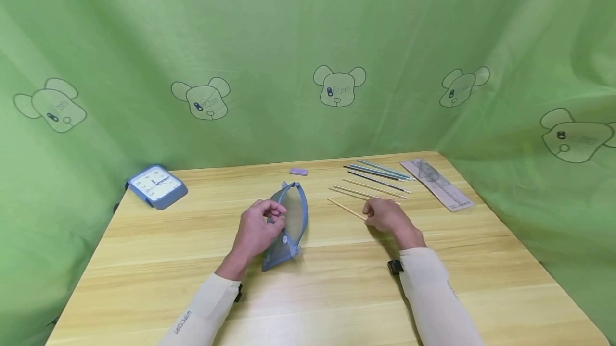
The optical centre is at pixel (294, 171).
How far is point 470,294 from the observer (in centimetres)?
47.7

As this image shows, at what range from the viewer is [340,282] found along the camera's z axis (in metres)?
0.49

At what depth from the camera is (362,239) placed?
1.836 feet

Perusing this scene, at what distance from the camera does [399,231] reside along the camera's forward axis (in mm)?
454

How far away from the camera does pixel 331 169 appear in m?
0.74

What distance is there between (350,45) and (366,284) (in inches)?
21.90

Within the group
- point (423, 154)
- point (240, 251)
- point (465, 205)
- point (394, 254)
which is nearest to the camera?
point (240, 251)

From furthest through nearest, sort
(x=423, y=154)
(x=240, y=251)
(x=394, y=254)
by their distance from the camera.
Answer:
(x=423, y=154), (x=394, y=254), (x=240, y=251)

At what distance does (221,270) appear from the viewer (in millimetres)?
391

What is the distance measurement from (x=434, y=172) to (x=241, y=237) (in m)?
0.62

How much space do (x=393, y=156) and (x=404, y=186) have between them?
0.486ft

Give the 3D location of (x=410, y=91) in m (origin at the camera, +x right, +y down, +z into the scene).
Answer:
(0.298, -0.229, 0.596)

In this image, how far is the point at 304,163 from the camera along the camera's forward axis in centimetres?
76.2

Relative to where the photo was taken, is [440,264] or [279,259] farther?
[279,259]

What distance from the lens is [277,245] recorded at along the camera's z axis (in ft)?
1.64

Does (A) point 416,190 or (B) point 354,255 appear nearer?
(B) point 354,255

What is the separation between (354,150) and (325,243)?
0.36m

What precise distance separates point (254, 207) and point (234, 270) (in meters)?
0.13

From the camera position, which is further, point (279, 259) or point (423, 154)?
point (423, 154)

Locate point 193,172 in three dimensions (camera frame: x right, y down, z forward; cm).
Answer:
(-32.5, 0.2, 75.1)

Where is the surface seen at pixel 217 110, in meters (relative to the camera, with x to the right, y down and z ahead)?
(-0.186, -0.167, 0.569)

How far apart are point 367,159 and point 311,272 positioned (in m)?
0.45

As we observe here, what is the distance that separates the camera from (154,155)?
2.219 feet
